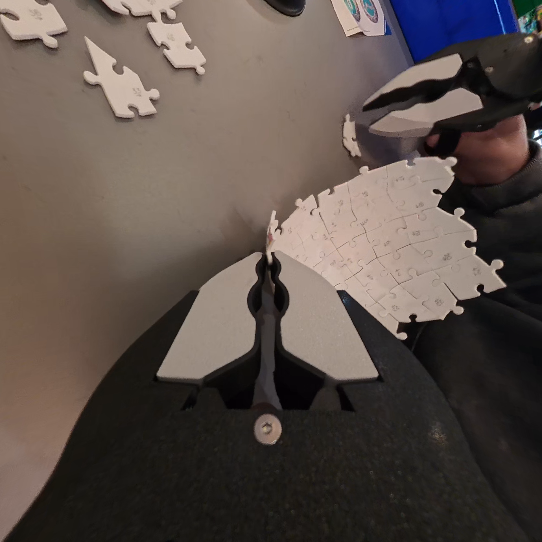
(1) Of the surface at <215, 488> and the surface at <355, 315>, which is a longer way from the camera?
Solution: The surface at <355, 315>
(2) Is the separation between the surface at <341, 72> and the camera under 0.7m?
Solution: Yes
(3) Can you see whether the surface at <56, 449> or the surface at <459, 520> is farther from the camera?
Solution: The surface at <56, 449>
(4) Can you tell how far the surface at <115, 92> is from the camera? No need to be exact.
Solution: ~0.13m
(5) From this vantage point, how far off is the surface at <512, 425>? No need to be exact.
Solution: ~0.21m
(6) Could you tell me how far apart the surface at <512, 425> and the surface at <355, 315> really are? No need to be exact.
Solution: ~0.27m
